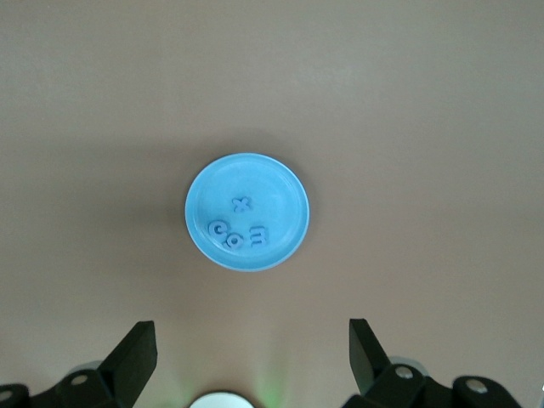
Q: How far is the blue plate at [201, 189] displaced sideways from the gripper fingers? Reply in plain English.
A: The left/right displacement of the blue plate at [201, 189] relative to the tool tip is 3.9 inches to the left.
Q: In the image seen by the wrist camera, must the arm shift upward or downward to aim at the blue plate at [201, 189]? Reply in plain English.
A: In this camera frame, the fingers aim at the blue plate at [201, 189] once they move up.
